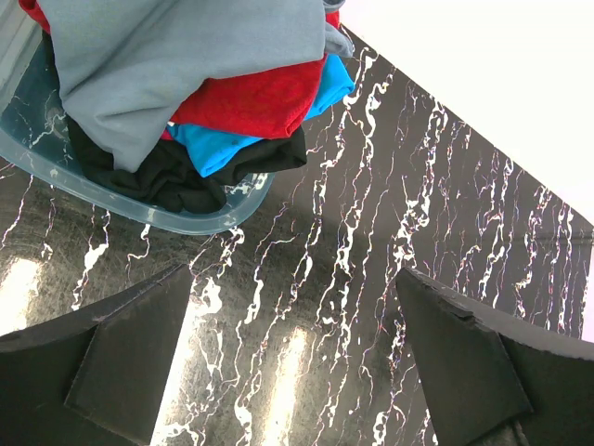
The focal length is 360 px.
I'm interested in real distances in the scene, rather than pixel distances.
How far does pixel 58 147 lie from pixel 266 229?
0.23m

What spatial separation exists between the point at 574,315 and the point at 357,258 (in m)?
0.64

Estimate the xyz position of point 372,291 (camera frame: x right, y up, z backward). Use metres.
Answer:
(0.106, -0.092, -0.516)

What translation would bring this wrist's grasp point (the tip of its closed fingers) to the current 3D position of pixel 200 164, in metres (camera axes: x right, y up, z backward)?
(-0.083, 0.072, -0.163)

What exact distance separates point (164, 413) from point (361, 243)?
1.033ft

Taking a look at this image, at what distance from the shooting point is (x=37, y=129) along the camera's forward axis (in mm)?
325

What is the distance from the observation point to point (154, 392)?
0.375 feet

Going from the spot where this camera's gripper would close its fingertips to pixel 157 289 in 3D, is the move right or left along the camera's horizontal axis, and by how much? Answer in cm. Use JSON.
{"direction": "left", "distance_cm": 4.3}

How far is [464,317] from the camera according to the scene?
92 millimetres

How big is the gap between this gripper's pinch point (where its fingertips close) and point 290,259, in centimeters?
30.4

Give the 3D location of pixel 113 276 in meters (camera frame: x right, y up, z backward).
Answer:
(-0.181, -0.049, -0.353)

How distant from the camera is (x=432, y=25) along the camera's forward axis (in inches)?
18.40

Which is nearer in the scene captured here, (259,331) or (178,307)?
(178,307)

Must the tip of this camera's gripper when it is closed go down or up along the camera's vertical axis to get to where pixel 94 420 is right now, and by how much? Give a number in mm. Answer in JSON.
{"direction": "down", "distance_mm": 25}

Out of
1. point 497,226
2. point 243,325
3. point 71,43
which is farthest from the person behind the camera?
point 497,226

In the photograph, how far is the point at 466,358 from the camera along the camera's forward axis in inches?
3.54

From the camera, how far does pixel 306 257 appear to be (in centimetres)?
46.4

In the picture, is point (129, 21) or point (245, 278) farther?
point (245, 278)

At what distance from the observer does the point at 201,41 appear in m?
0.26

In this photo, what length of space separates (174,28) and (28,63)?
14.6 cm

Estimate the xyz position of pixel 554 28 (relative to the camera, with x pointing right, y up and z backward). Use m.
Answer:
(0.301, 0.232, -0.420)

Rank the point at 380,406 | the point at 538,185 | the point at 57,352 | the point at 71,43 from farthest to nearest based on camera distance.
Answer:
the point at 538,185
the point at 380,406
the point at 71,43
the point at 57,352

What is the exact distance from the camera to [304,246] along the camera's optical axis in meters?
0.46

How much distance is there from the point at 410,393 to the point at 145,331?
53.8cm

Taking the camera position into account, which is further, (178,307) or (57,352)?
(178,307)

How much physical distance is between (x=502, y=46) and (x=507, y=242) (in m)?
0.37

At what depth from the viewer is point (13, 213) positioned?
316mm
